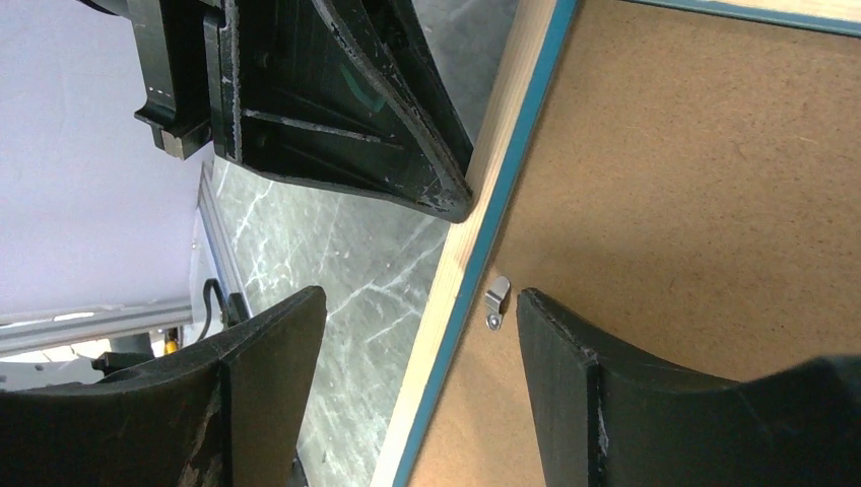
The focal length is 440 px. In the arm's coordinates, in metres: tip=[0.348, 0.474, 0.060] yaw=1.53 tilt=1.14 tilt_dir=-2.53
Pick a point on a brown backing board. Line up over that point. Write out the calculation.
Brown backing board: pixel (682, 225)
Where the gripper would land: (490, 287)
Gap right in the image ≈ 0.069 m
Gap up in the image ≈ 0.025 m
Image right, in the arm's axes = (cos(yaw), sin(yaw)) = (cos(1.53), sin(1.53)) = (0.041, 0.999)
Image up, in the arm's axes = (-sin(yaw), cos(yaw)) = (-0.999, 0.041)
Move = gap right × image right + gap up × image up = 0.069 × (0.041, 0.999) + 0.025 × (-0.999, 0.041) = (-0.022, 0.070) m
Target = tip + move = (0.348, 0.474) + (-0.022, 0.070) = (0.326, 0.544) m
Length of the move = √((-0.022)² + 0.070²) = 0.073 m
Lined up to begin with (within 0.02 m)? 0.073 ≥ 0.02, so no
